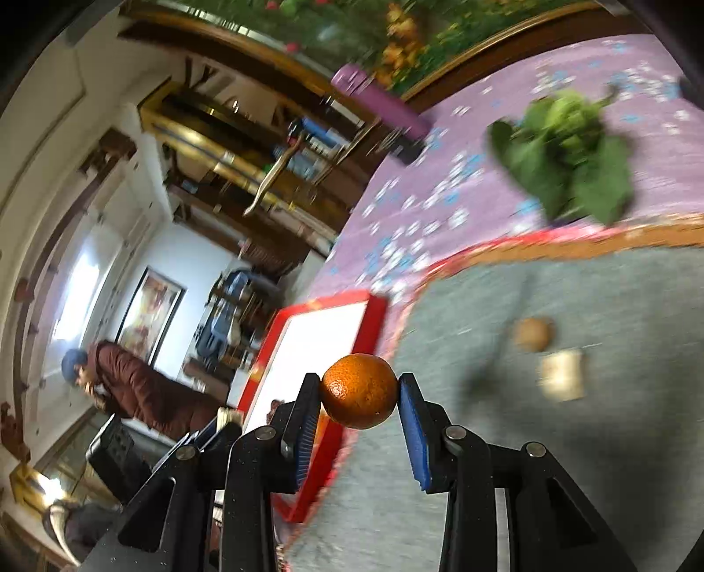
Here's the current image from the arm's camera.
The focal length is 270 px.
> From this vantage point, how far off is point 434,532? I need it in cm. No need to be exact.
Estimated at 13 centimeters.
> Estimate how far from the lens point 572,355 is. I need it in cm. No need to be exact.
The camera is 10 centimeters from point 572,355.
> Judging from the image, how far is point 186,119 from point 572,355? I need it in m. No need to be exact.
Straight line: 2.72 meters.
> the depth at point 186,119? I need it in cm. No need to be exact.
That's 154 centimeters.
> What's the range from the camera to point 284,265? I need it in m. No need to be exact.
Estimated at 4.29 meters.
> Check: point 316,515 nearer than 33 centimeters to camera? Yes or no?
yes
